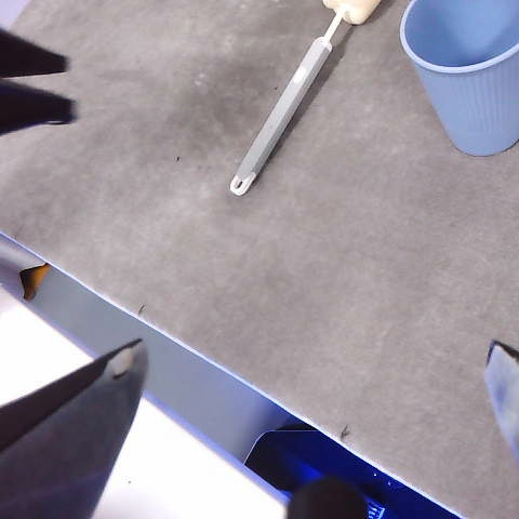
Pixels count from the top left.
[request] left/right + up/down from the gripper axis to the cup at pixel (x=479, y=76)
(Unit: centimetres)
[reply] 8.9 cm right, 6.8 cm up
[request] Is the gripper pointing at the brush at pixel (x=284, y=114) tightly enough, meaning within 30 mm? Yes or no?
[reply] No
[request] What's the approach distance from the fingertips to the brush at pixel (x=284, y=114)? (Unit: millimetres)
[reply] 350 mm
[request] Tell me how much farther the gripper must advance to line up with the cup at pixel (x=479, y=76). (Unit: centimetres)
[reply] 17.6 cm
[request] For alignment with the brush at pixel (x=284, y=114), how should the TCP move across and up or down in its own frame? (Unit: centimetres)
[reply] 3.1 cm left, 3.4 cm up
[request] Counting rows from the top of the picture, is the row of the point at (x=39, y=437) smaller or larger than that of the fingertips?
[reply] Larger
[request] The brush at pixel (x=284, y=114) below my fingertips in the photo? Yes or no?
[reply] No
